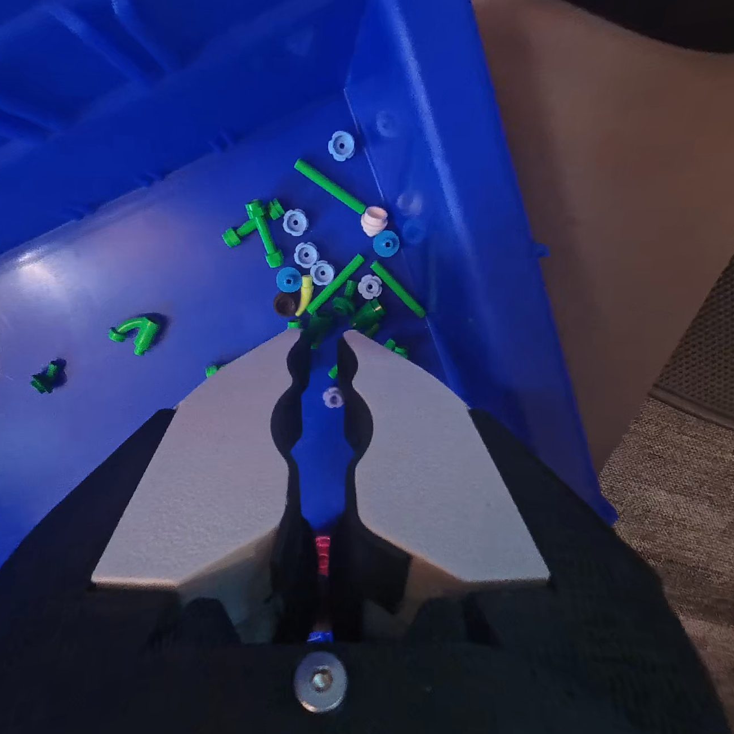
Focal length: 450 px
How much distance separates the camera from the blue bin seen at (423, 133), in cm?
Its depth is about 9.1cm.

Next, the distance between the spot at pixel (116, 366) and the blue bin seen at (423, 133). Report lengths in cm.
It comes to 11.6cm.

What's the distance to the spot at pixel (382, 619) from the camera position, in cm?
Somewhere near 15.0cm.

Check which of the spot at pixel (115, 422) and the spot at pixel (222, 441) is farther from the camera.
I think the spot at pixel (115, 422).

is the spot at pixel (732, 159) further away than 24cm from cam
No

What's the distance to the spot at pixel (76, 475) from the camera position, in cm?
The depth is 15.2cm.

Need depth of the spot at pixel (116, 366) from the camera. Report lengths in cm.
14.2cm from the camera.

